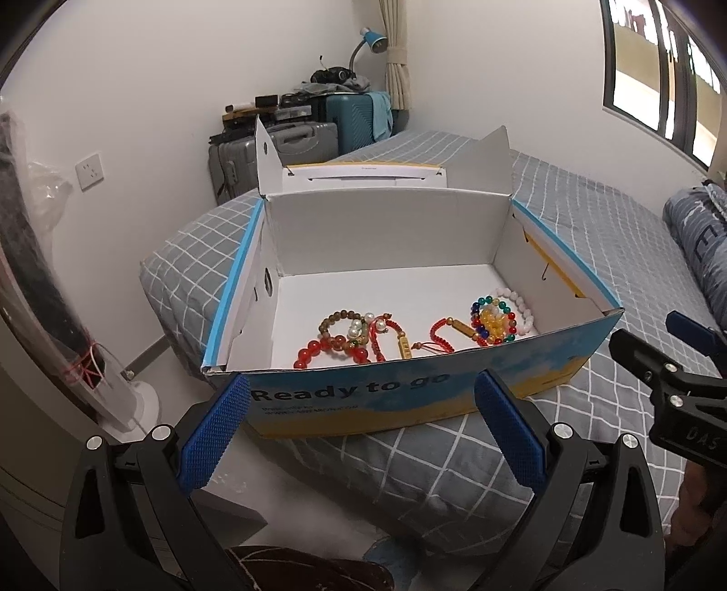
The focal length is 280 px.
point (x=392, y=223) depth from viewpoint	344 millimetres
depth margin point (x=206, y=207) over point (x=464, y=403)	678 millimetres
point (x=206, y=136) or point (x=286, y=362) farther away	Point (x=206, y=136)
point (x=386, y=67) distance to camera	990 millimetres
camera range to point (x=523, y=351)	165 millimetres
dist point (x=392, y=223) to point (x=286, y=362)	209 millimetres
